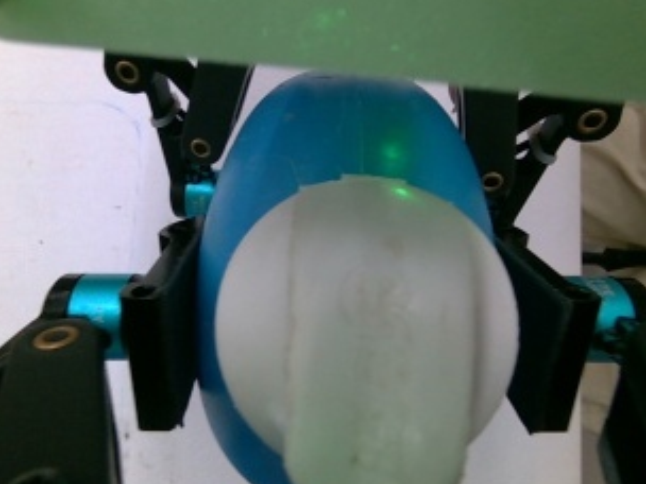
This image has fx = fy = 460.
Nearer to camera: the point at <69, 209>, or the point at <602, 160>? point at <69, 209>
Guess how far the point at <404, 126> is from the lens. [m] 0.08
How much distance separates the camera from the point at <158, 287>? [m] 0.08
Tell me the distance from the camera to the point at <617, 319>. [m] 0.08
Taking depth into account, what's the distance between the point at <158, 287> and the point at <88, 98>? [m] 0.30
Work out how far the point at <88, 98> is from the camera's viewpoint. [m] 0.32
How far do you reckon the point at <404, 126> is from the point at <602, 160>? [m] 0.42
